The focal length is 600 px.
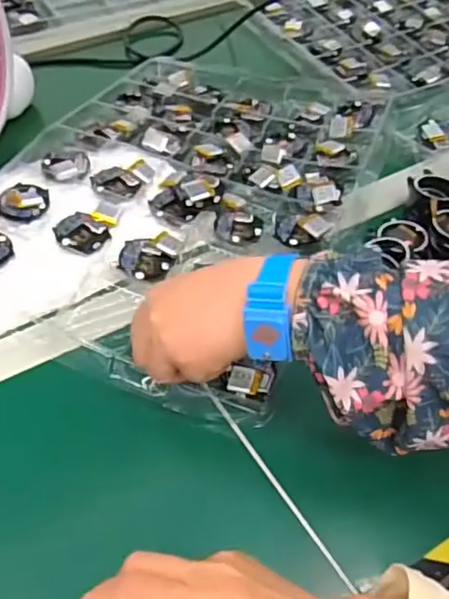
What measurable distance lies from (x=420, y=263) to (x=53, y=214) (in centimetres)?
32.5

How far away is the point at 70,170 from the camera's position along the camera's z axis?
1.883 ft

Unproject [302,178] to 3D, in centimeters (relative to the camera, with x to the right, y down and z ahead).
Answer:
(7.5, -11.2, 58.5)

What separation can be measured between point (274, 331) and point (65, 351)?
7.77 inches

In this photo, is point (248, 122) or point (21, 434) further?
point (248, 122)

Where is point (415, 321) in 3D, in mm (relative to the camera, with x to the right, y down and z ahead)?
(104, 13, 324)

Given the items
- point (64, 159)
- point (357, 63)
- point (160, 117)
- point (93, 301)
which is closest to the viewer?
point (93, 301)

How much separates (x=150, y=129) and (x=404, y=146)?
0.270 m

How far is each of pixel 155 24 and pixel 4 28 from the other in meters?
0.255

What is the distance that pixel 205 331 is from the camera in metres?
0.378

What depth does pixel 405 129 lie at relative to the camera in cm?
67.2

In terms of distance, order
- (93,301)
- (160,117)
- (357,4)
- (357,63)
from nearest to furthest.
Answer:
(93,301) → (160,117) → (357,63) → (357,4)

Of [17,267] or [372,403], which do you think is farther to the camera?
[17,267]

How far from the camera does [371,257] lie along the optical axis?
0.353 m

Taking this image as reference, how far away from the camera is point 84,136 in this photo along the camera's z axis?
61.9cm

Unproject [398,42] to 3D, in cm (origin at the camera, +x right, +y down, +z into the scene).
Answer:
(22.8, -32.9, 82.2)

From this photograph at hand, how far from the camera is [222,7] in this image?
2.854 feet

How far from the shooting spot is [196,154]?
0.615 m

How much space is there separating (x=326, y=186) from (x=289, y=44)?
1.078ft

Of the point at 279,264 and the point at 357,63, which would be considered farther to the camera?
the point at 357,63

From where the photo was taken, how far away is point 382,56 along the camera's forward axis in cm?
79.9

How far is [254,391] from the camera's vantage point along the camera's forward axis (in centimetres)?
44.9

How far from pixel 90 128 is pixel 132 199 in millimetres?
121
